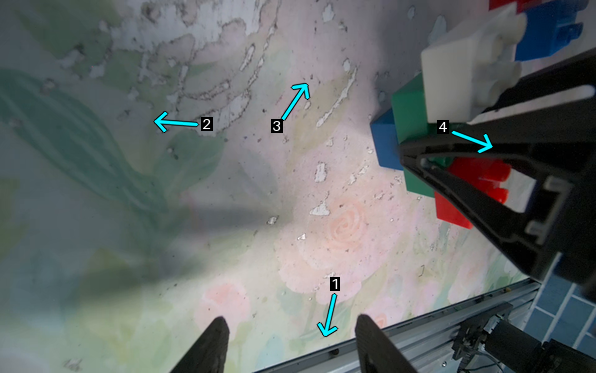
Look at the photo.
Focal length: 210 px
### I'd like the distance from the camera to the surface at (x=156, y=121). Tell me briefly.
That's 3.4in.

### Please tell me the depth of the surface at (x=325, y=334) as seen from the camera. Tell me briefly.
Close to 7.1in.

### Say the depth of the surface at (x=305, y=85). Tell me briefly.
The surface at (x=305, y=85) sits about 4.4in away.

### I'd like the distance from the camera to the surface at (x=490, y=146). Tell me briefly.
Roughly 3.5in from the viewpoint.

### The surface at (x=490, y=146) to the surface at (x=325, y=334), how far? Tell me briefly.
Somewhere around 6.6in.

